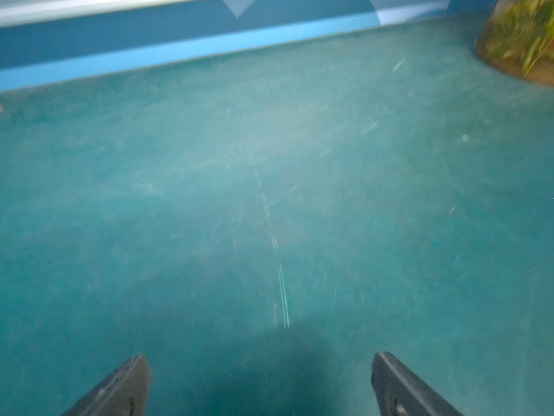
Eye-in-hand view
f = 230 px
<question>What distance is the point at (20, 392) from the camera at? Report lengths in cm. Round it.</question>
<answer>Roughly 11 cm</answer>
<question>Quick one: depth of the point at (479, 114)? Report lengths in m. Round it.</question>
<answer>Roughly 0.25 m</answer>
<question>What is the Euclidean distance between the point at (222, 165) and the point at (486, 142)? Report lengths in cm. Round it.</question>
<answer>Roughly 24 cm</answer>
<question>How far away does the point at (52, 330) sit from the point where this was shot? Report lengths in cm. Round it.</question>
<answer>Roughly 13 cm</answer>
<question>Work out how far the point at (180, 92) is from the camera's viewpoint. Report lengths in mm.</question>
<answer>Roughly 277 mm</answer>
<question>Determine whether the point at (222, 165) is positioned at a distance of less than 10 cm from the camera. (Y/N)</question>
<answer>N</answer>
